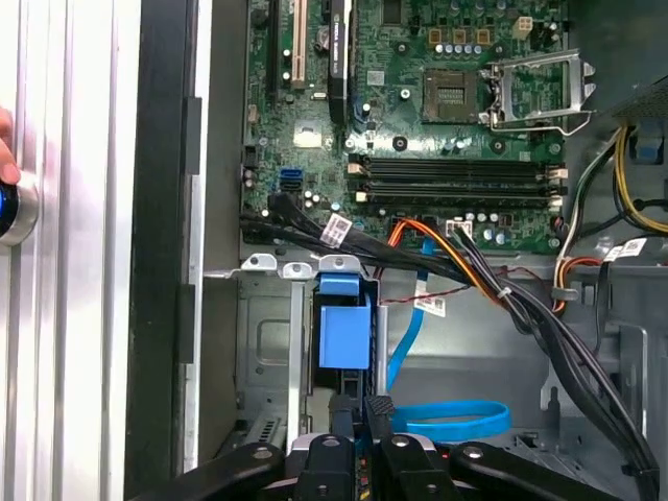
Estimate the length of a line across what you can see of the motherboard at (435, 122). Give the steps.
Real size ≈ 23.0 cm
Edges: (246, 115), (558, 127)
Size in the image = √((558 − 246)² + (127 − 115)²) = 312 px
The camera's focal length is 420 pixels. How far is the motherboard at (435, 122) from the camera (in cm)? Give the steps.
Distance = focal length × real size ÷ size in the image = 420 × 23.0 ÷ 312 = 31.0 cm
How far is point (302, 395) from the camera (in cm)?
18.0
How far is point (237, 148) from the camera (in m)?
0.296
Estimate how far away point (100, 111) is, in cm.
34.5
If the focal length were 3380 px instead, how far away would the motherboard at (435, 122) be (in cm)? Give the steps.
Distance = focal length × real size ÷ size in the image = 3380 × 23.0 ÷ 312 = 249.2 cm
